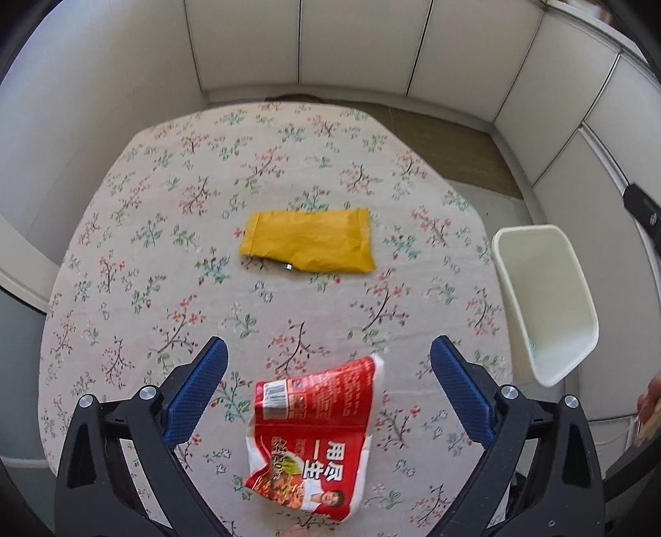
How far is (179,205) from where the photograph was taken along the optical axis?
27.1 cm

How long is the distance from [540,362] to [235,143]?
0.649 m

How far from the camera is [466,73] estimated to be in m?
0.621

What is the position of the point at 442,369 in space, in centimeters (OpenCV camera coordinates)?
(4.8, 4.2, 9.6)

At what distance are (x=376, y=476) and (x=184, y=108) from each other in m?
1.087

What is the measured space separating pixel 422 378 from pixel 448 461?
96 mm

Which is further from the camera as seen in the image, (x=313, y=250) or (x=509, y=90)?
(x=509, y=90)

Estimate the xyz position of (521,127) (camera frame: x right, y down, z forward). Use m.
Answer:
(0.698, -0.518, 0.620)

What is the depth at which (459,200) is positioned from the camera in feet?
1.047

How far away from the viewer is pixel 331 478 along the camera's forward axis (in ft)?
0.450

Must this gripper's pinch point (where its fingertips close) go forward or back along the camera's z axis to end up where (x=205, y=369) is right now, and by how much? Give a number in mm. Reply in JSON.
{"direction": "back", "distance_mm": 44}

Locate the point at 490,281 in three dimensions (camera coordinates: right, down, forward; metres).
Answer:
(0.191, 0.013, 0.261)

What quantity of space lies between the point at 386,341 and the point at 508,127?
1.017 m

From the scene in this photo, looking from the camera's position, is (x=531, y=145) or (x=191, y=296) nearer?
(x=191, y=296)

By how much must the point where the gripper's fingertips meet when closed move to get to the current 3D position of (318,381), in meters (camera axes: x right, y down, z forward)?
(-0.007, 0.037, 0.023)

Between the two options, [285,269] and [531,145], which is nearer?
[285,269]

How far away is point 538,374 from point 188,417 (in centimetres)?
33.7

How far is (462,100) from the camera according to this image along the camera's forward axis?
0.739m

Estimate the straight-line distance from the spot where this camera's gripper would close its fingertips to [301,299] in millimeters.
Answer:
111

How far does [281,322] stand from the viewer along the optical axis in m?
0.228

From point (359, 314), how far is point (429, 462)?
6.55 inches

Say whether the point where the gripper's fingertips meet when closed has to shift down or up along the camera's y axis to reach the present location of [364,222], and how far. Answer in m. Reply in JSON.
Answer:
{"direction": "up", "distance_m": 0.087}

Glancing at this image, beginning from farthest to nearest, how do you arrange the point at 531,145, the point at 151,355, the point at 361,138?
the point at 531,145
the point at 361,138
the point at 151,355

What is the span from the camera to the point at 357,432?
0.510 ft

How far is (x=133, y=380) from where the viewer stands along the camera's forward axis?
0.609ft

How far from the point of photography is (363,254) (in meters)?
0.254

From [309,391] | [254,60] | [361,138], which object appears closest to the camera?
[309,391]
